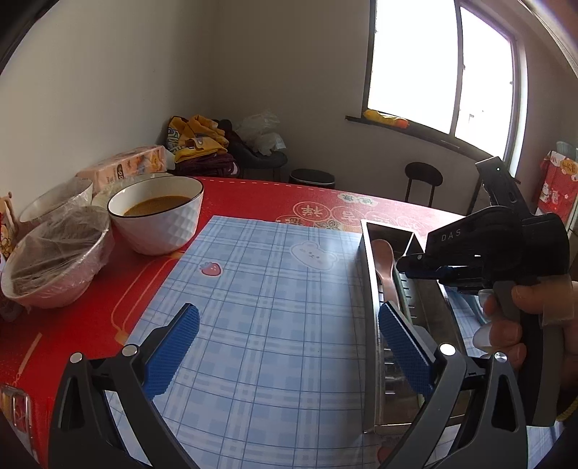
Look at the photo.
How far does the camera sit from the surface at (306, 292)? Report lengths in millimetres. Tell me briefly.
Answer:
It's about 245 millimetres away.
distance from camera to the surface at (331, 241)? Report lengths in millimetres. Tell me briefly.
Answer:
It's about 339 millimetres away.
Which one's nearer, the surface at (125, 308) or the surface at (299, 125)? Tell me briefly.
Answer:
The surface at (125, 308), by the look of it.
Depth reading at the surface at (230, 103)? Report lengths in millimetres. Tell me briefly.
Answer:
Roughly 1034 millimetres from the viewpoint.
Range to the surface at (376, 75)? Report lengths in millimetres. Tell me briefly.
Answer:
Depth: 984 millimetres.
